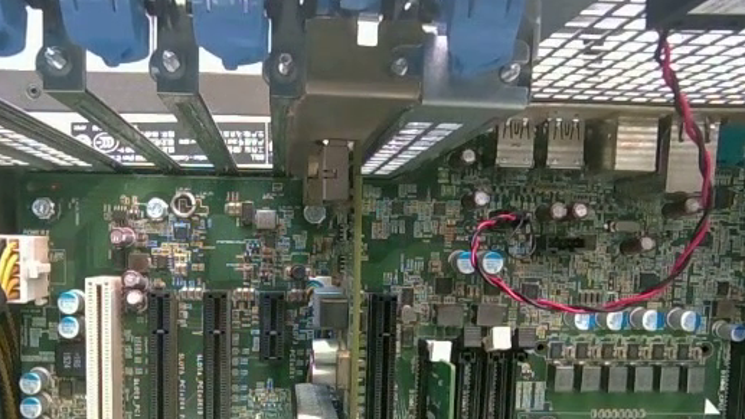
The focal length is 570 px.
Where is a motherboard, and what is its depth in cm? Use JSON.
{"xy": [201, 290], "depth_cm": 21.3}
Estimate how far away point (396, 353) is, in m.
0.216
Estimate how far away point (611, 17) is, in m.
0.111
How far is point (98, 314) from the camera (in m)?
0.201
